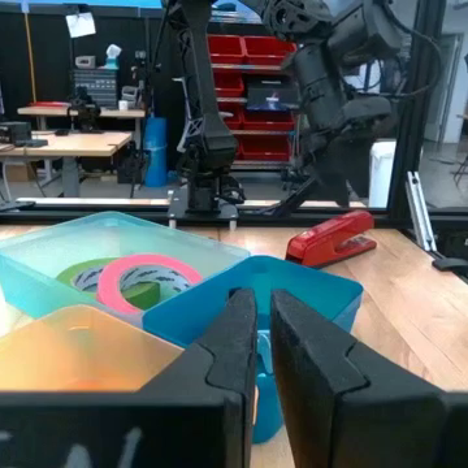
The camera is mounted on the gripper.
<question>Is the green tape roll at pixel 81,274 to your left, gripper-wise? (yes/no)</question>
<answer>Yes.</answer>
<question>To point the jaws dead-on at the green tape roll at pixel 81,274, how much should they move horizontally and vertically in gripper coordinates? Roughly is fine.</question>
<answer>Left: 0.19 meters, down: 0.16 meters.</answer>
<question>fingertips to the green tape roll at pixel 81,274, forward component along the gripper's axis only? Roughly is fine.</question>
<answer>0.36 meters.</answer>
